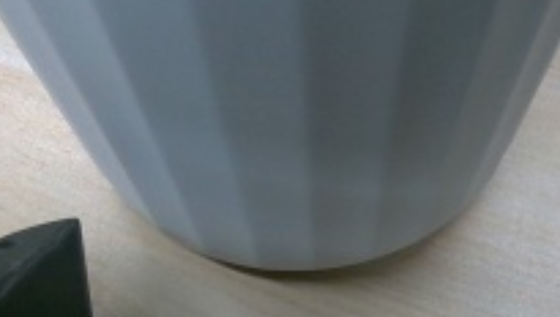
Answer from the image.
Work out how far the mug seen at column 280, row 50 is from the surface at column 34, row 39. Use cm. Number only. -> 2.9
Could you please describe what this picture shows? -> The picture is a close-up of the lower part of a grey, faceted, cup-like container standing on a pale wooden surface, with a dark gripper finger visible at the lower left.
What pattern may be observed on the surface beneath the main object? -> The surface displays a light wood-grain pattern.
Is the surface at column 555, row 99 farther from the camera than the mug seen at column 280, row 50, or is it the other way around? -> surface at column 555, row 99
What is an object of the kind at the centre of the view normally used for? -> It is normally used for holding things inside it.
